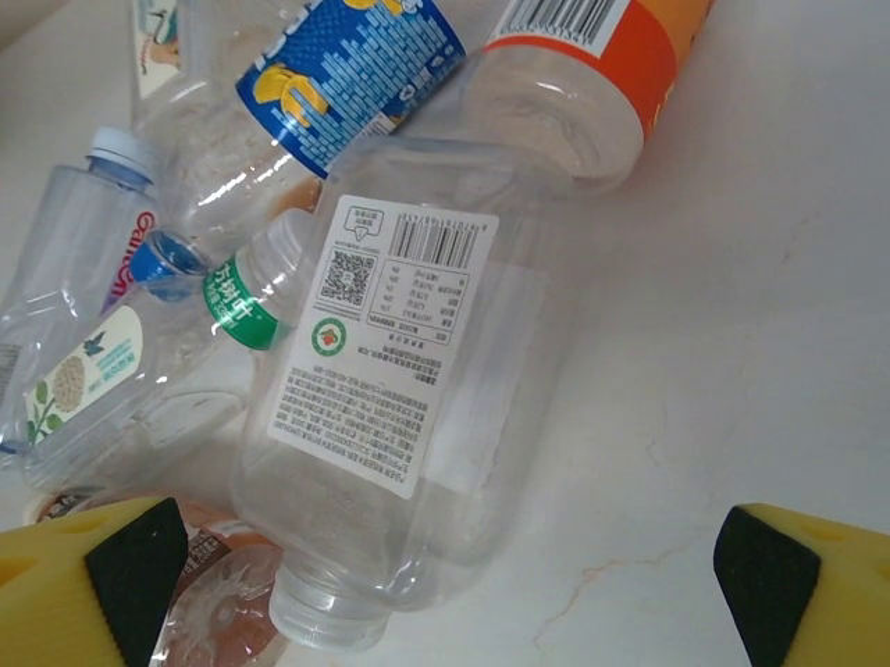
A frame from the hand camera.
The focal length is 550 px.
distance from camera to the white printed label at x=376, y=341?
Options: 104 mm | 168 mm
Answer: 168 mm
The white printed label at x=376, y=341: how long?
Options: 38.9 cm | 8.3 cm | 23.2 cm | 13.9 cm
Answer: 8.3 cm
